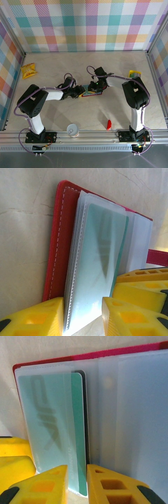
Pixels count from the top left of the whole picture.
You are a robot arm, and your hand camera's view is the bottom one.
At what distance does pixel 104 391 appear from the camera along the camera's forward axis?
7.6cm

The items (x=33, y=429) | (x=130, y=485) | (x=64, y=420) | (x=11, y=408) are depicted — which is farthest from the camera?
(x=11, y=408)

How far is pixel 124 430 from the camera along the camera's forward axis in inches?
3.06

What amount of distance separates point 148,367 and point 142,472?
57 mm

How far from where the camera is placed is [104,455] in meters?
0.089

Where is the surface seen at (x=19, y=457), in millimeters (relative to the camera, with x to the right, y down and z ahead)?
(-46, 27, 95)

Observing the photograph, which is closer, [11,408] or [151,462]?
[151,462]

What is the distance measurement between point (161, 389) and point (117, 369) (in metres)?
0.022

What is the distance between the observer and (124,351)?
0.067 metres

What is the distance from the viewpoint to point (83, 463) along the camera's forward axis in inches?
3.55

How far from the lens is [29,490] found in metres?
0.061

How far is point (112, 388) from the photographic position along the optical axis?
73 millimetres

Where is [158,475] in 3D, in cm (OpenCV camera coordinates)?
(4.0, 3.0, 7.7)

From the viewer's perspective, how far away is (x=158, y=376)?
0.063m

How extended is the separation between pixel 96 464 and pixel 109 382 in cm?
5.5

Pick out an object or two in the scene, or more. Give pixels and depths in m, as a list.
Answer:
- teal card (55, 431): 0.093 m
- sleeve (48, 371): 0.080 m

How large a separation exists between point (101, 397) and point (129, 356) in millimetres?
24
